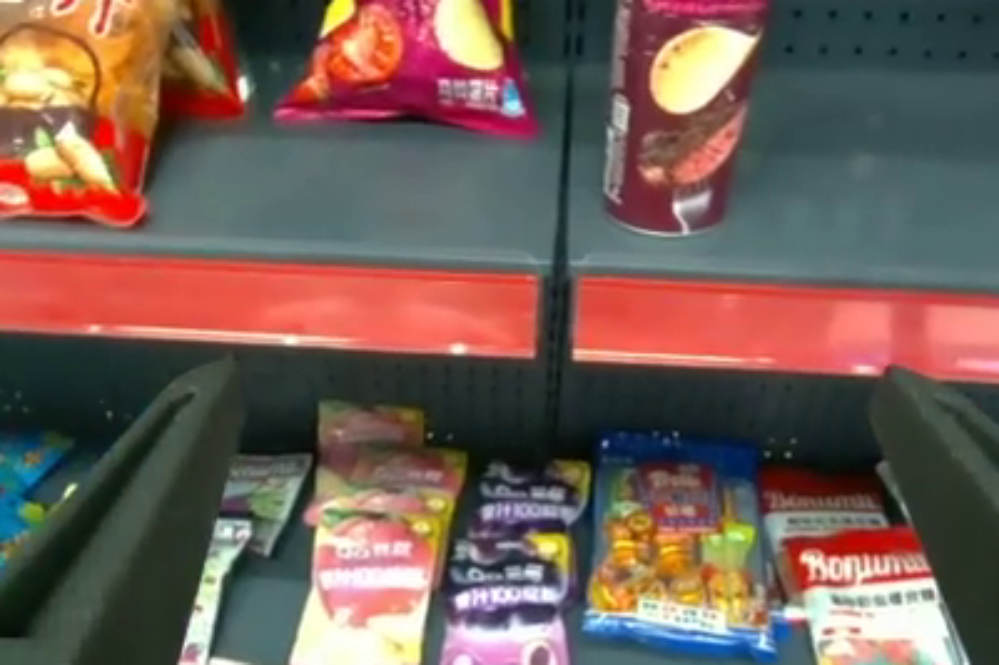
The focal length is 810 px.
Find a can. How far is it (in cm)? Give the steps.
Pixel: (688, 6)
Edges: (612, 90), (746, 103)
Apparent size = sqrt((746 - 612)^2 + (103 - 90)^2) = 135 px
Physical size ≈ 6.2 cm
Depth = focal length * physical size / apparent size = 810 * 6.2 / 135 = 37.2 cm
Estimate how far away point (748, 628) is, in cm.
67.2
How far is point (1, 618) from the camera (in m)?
0.078
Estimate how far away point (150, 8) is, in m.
0.448
